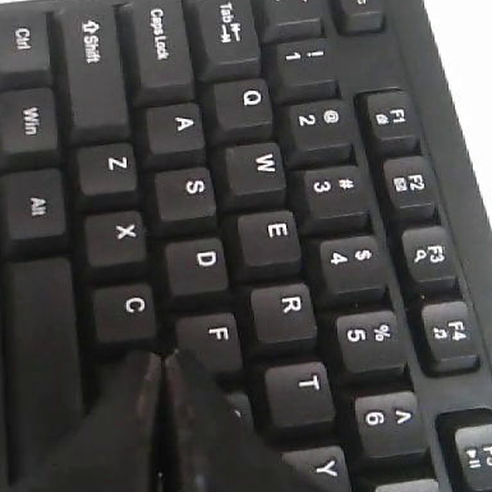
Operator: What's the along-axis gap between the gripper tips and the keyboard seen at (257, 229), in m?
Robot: 0.049 m
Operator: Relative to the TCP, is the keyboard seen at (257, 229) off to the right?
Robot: yes
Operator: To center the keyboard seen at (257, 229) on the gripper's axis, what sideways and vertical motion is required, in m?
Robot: right: 0.025 m, then up: 0.024 m
